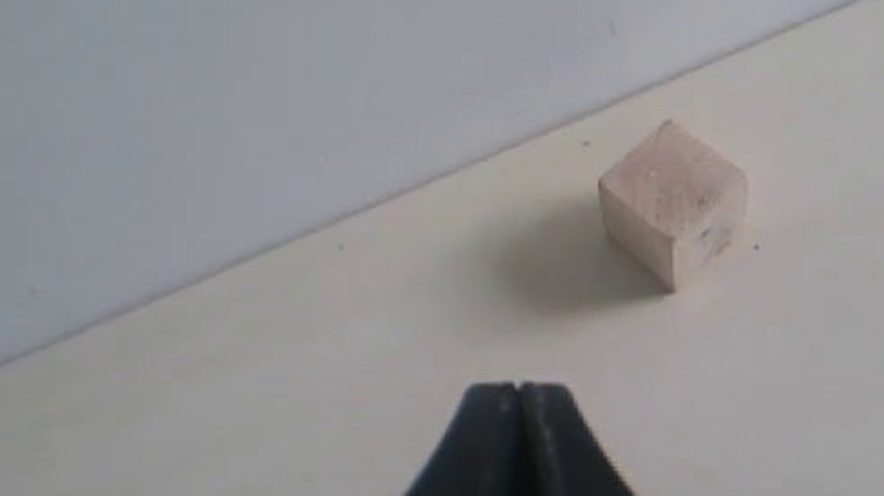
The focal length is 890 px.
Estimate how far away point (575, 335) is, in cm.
34.2
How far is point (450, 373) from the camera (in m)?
0.342
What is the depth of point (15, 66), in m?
0.276
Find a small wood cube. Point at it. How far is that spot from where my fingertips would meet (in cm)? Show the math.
Where the fingertips would meet: at (528, 450), depth ≈ 12.0 cm
Small wood cube: at (674, 194), depth ≈ 32.2 cm
Forward = object depth - fingertip depth = 32.2 - 12.0 = 20.2 cm
Right of the fingertips ≈ 5.6 cm
Down from the fingertips ≈ -3.9 cm
Total distance = √(forward² + right² + down²) = √(20.2² + 5.6² + (-3.9)²) = 21.3 cm
